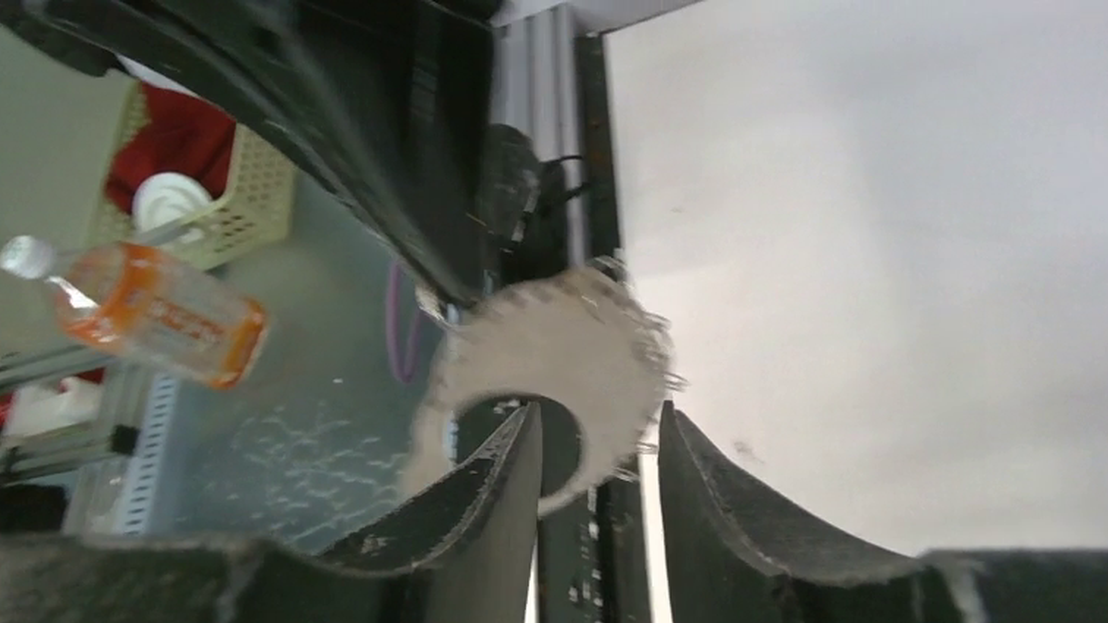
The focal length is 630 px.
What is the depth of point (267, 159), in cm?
67.4
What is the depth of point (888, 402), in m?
0.42
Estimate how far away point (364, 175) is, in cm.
16.6
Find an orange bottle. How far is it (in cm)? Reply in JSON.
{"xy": [144, 308], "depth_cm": 52.4}
